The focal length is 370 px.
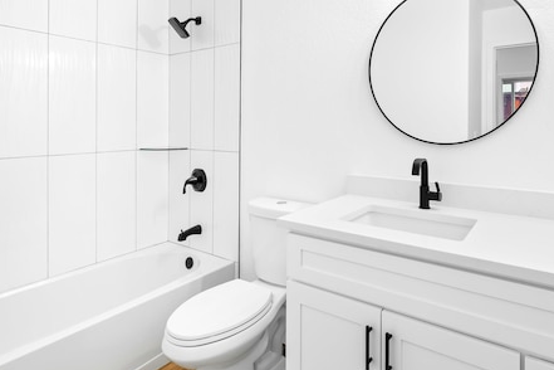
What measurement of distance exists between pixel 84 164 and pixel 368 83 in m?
1.64

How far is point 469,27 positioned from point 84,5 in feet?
6.55

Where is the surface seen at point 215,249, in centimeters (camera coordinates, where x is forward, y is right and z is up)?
(237, -36, -40)

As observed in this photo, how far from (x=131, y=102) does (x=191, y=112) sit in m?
0.36

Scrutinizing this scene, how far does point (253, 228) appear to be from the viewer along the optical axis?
1888 millimetres

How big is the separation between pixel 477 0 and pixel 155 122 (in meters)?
2.00

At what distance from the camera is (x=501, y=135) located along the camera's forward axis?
1303mm

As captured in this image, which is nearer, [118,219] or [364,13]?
[364,13]

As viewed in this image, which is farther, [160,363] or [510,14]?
[160,363]

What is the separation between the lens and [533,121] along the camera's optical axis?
4.04ft

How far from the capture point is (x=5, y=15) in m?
1.94

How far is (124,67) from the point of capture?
239cm

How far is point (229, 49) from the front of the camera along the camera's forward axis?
2204 mm

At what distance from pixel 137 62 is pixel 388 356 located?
2207 mm

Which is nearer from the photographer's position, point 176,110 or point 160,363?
point 160,363

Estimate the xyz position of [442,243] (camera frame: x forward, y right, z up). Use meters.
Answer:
(0.98, 0.47, -0.16)

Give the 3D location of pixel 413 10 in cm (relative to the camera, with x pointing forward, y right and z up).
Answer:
(148, 57, 72)

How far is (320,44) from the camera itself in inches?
71.0

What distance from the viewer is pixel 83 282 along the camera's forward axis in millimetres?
2233

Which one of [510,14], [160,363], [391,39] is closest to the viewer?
[510,14]

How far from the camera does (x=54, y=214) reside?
2169 millimetres

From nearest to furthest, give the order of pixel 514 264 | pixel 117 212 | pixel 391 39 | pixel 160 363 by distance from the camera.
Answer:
pixel 514 264, pixel 391 39, pixel 160 363, pixel 117 212

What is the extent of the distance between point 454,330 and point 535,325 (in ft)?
0.67
